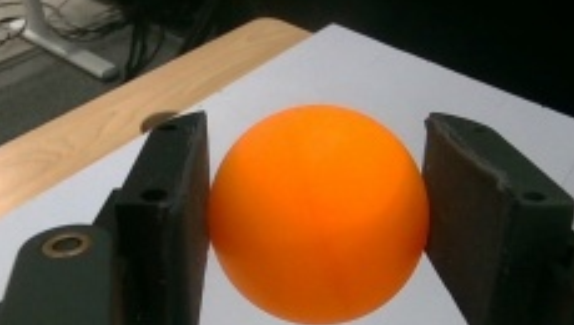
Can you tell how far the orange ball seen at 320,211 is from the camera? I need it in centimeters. 9.3 cm
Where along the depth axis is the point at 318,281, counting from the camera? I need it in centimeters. 9.4 cm
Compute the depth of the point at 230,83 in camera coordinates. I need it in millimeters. 538 mm
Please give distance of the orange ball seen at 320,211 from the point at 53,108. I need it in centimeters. 174.8 cm
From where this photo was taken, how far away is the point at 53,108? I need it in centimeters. 167.4 cm
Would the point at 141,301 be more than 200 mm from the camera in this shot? no
